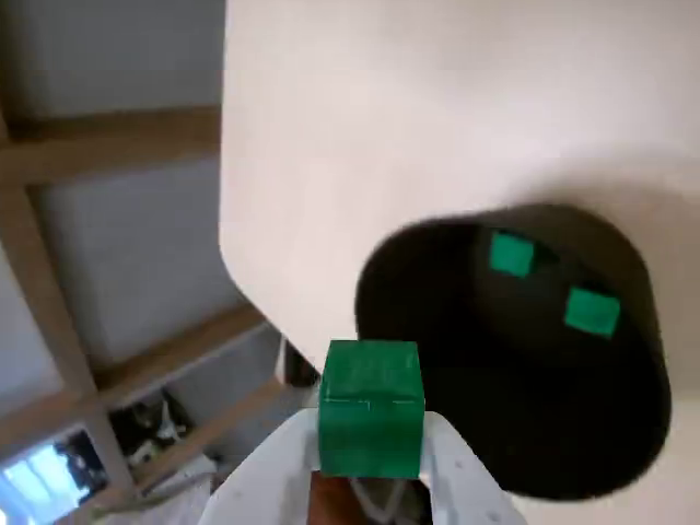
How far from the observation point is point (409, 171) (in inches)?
9.75

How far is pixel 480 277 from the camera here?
23.8cm

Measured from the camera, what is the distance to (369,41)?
236mm

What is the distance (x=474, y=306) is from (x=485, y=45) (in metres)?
0.147

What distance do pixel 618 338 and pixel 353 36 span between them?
9.16 inches

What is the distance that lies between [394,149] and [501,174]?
72 mm

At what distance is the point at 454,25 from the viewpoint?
0.650 feet

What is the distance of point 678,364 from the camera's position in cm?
17.7

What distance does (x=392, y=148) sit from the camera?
0.825ft

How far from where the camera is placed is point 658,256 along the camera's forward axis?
0.170 m

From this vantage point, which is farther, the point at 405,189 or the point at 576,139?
the point at 405,189

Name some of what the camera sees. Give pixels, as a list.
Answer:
- green block [370, 408]

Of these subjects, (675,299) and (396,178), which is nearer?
(675,299)

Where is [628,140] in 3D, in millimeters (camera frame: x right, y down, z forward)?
(134, -63, 163)

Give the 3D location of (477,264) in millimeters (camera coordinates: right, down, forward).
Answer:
(98, -14, 236)

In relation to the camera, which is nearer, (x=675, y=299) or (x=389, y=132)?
(x=675, y=299)

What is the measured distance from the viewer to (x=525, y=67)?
0.597 ft
